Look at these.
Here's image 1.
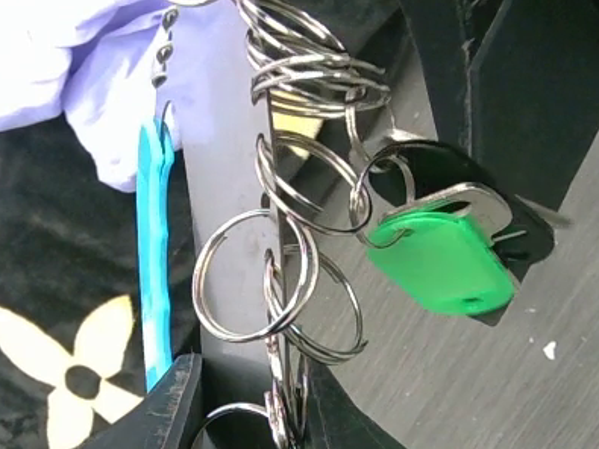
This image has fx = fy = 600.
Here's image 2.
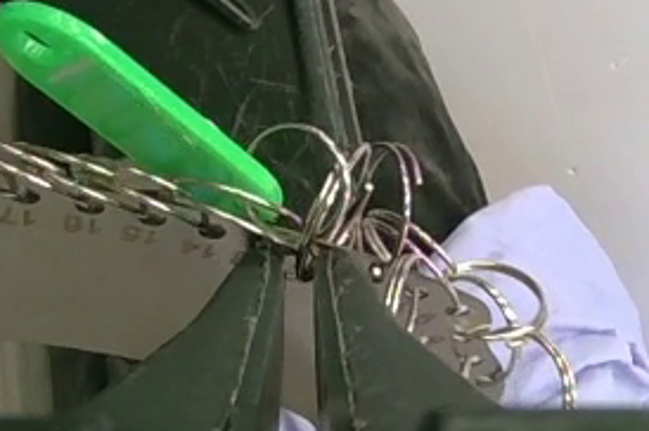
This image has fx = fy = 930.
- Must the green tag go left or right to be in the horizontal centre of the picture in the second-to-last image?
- Left.
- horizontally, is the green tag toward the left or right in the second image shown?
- Left.
